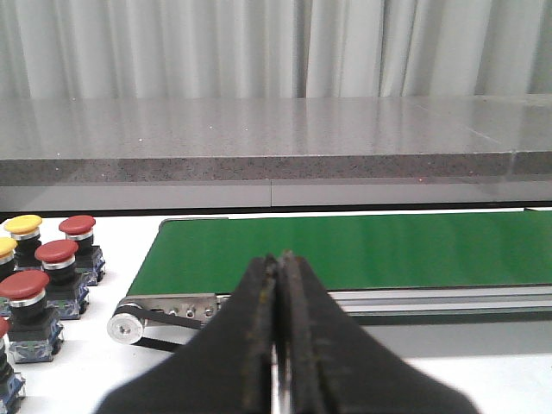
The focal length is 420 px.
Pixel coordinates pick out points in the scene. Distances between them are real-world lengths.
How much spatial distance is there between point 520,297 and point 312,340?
0.35 metres

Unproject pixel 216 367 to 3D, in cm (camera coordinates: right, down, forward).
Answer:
(-0.9, 2.8, 6.5)

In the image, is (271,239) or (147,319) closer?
(147,319)

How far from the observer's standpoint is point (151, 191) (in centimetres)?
66.2

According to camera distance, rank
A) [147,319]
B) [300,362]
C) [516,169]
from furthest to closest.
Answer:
1. [516,169]
2. [147,319]
3. [300,362]

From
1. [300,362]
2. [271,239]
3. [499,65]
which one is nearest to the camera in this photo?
[300,362]

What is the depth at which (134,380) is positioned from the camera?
0.06m

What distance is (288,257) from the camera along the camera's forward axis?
4.67 inches

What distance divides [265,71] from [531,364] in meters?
0.99

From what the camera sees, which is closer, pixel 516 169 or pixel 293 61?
pixel 516 169

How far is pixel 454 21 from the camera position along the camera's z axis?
46.15 inches

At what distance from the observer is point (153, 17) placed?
1.12 meters

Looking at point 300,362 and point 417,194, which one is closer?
point 300,362

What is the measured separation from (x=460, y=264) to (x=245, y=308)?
352mm

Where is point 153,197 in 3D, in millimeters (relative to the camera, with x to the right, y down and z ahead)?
(-194, 15, 667)

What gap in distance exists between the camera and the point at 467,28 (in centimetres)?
118.1

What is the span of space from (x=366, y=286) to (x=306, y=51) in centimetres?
94.0

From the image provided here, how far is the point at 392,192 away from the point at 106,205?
0.45 meters

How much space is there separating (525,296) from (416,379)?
35.6 cm

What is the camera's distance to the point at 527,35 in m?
1.20

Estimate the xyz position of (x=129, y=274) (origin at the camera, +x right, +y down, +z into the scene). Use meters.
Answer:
(-0.176, 0.104, 0.510)

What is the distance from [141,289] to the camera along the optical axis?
0.36 metres

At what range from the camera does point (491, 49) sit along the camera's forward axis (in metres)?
1.21
